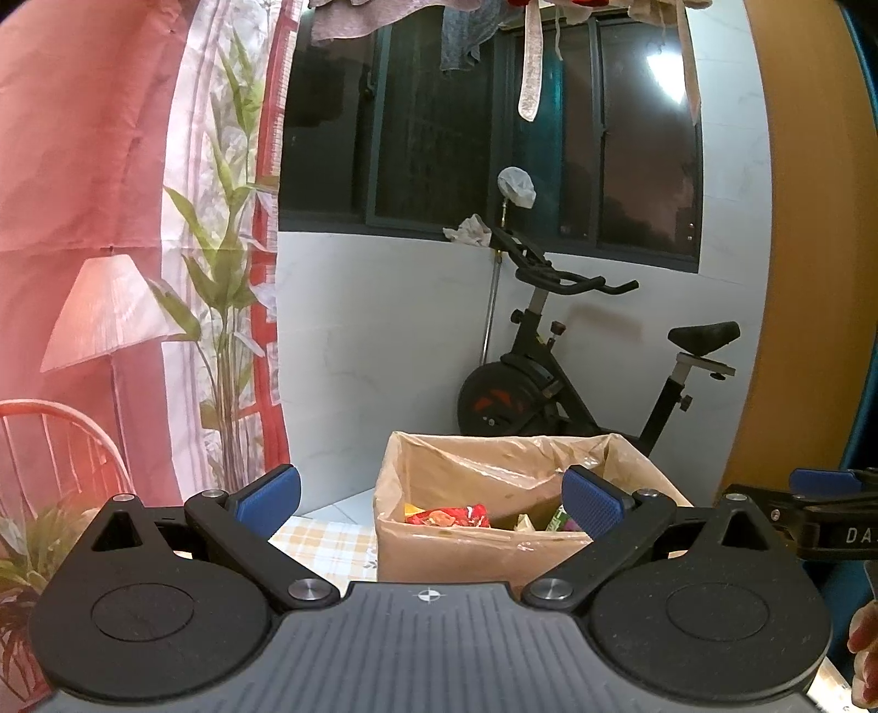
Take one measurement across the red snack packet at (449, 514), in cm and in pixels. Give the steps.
Physical span ≈ 7.3 cm
Endpoints: (413, 514), (487, 515)
Span in the image = sqrt((487 - 413)^2 + (515 - 514)^2) = 74 px
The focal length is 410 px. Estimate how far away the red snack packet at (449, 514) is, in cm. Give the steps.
Distance = focal length * physical span / span in the image = 410 * 7.3 / 74 = 40.4 cm
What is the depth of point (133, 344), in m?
0.432
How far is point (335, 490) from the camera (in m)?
1.459
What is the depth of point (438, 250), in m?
1.575
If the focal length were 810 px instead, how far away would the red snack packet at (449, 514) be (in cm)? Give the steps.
Distance = focal length * physical span / span in the image = 810 * 7.3 / 74 = 79.9 cm
